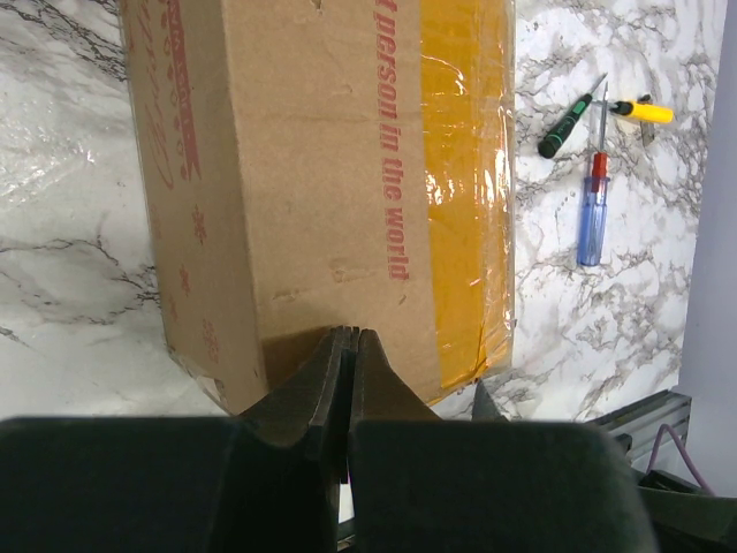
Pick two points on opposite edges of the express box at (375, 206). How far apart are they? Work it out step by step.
Physical size ~ 17.4 cm
Edges: (147, 206), (511, 206)
Size in the image = 511 - 147 = 364 px
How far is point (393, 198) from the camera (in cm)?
15.1
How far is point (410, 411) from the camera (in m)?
0.08
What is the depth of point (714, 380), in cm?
71.2
